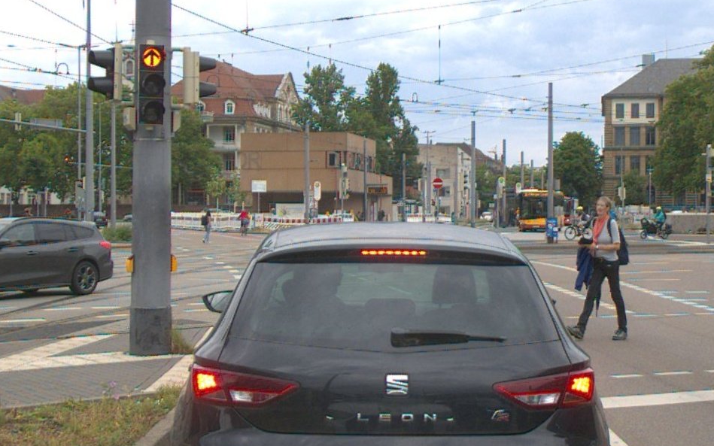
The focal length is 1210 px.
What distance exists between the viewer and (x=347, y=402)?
13.9 ft

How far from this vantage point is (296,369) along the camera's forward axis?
4.37 m

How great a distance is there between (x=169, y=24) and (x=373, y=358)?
9.32 metres

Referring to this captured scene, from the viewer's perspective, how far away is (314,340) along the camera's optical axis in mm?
4394

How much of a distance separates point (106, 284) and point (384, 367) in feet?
68.8

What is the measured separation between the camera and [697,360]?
13.3m

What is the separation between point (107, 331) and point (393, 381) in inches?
469

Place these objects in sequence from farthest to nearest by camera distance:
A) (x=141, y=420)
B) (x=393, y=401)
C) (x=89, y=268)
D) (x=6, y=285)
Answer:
(x=89, y=268), (x=6, y=285), (x=141, y=420), (x=393, y=401)

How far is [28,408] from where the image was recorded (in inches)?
351

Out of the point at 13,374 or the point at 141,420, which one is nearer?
the point at 141,420

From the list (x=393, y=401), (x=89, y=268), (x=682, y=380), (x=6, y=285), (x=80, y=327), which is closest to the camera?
(x=393, y=401)

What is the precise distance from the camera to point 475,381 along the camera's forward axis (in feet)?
14.2

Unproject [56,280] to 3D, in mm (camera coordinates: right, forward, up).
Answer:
(-5756, 23505, -1045)

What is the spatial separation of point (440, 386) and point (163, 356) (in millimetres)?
9008

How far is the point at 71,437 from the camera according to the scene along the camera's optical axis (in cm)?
762

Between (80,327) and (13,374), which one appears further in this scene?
(80,327)

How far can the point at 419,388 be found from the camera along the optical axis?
4.30 meters

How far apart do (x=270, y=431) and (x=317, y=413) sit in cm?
20

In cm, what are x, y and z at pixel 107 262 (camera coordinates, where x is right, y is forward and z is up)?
(-501, 2461, -75)

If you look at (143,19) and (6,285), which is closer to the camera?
(143,19)

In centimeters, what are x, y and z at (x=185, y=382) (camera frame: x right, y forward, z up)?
(-135, 963, -120)

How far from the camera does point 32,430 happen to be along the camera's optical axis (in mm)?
7950

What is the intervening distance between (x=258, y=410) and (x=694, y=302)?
19.6 m
